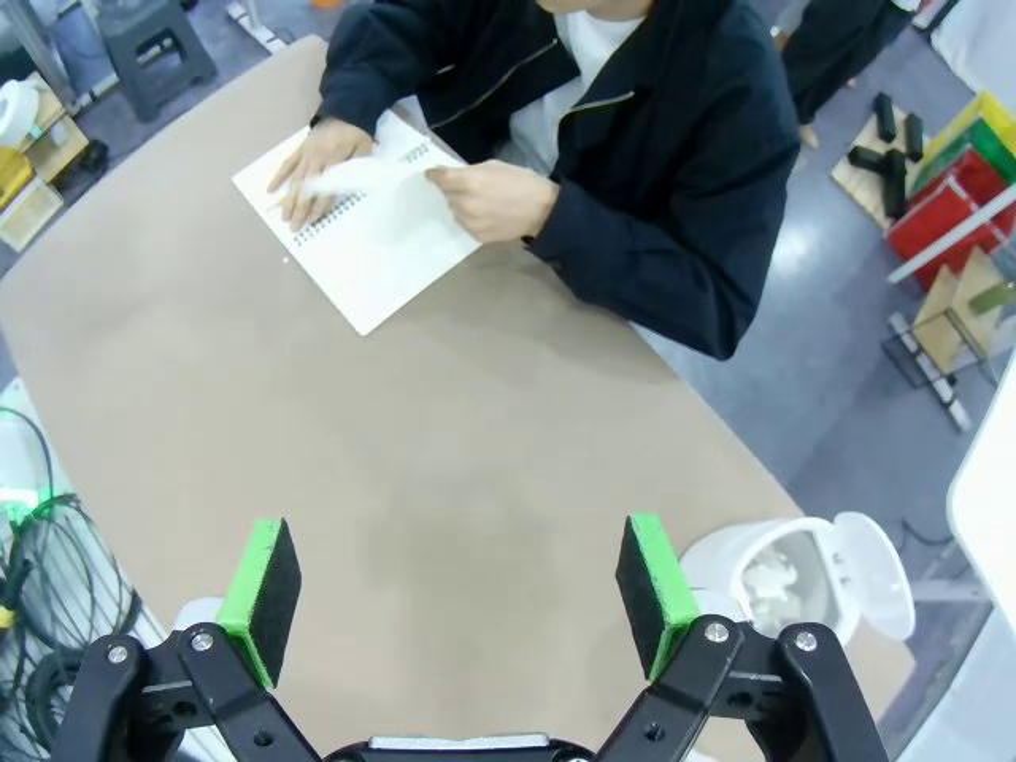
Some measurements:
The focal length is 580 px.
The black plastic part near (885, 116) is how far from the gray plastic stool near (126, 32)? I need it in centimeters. 285.4 centimeters
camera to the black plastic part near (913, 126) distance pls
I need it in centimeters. 187.8 centimeters
